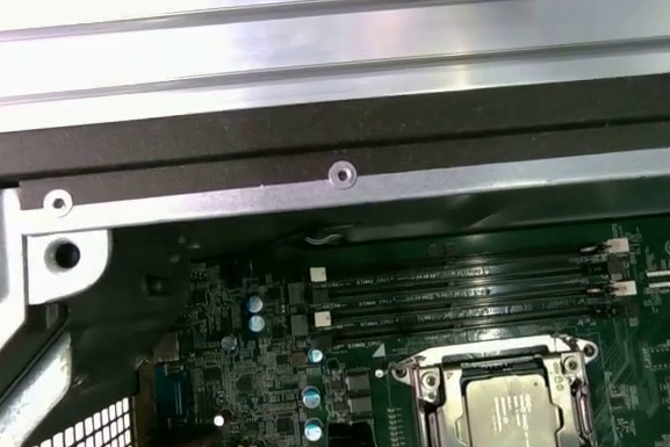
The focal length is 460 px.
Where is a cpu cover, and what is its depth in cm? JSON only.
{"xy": [445, 417], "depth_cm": 21.5}
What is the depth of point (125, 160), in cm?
8.0
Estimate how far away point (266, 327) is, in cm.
22.5
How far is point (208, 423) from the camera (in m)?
0.219
